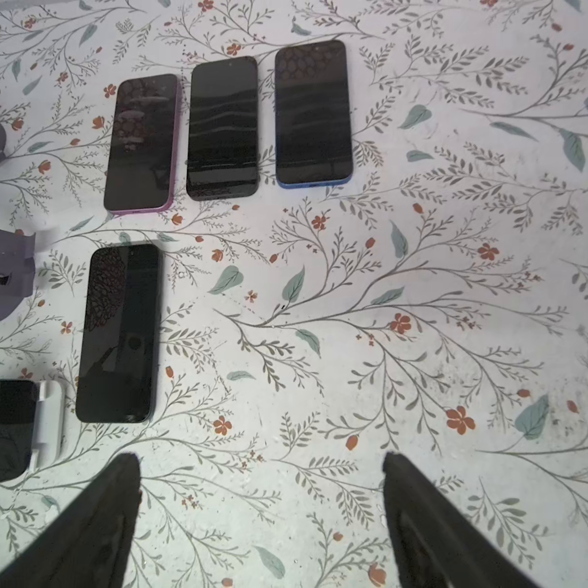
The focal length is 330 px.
Question: Trimming the image from the top edge downward, which of the glossy black slab phone at <123, 301> or the pink-edged phone at <139, 176> stays visible longer?
Answer: The glossy black slab phone

Question: Turn this picture through a half turn: is the pink-edged phone at <139, 176> then on the right or left of it?
Answer: Right

Question: Which side should I shove the pink-edged phone at <139, 176> from, left or right, so it slides out of the frame across the more distant side edge?
Answer: Left

